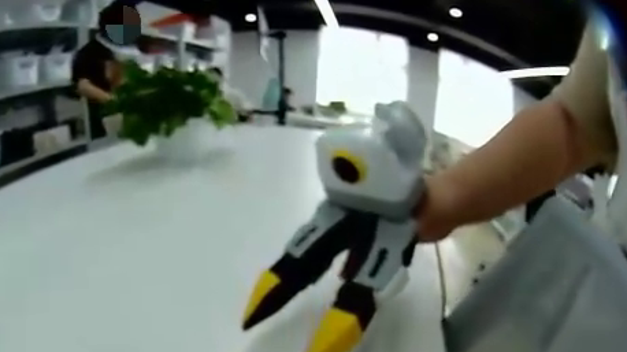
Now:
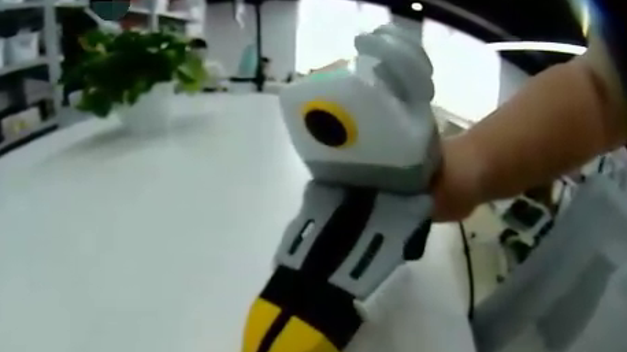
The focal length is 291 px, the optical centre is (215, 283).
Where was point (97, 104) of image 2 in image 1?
[136, 134]
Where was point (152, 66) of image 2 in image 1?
[187, 103]
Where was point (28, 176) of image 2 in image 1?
[72, 192]
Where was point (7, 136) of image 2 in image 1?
[38, 150]
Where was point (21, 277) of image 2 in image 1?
[83, 275]
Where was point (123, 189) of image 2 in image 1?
[165, 213]
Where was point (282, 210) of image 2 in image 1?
hidden
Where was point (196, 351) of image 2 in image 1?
[228, 330]
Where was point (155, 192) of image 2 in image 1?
[192, 217]
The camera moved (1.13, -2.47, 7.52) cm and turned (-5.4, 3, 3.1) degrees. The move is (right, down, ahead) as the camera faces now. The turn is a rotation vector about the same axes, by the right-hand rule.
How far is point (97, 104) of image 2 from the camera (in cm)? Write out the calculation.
Same point in image 1: (136, 134)
Lens distortion: too large to triangulate
Estimated depth ≈ 55.8 cm
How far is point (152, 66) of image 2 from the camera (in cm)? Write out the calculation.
Same point in image 1: (187, 103)
Lens distortion: too large to triangulate
Estimated depth ≈ 49.3 cm
